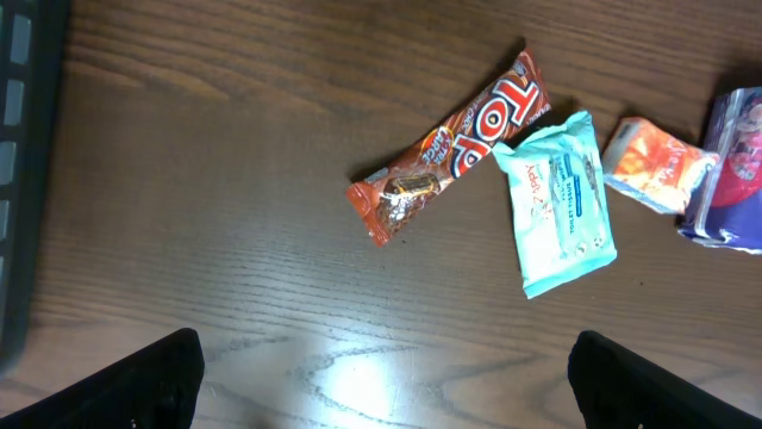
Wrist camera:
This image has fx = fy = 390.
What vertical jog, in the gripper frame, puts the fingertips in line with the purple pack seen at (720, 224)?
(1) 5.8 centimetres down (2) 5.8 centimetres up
1
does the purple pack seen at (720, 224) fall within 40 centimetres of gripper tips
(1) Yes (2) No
1
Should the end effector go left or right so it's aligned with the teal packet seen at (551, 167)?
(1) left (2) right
2
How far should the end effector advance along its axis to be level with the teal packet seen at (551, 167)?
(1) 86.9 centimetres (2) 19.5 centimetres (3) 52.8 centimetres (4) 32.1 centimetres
2
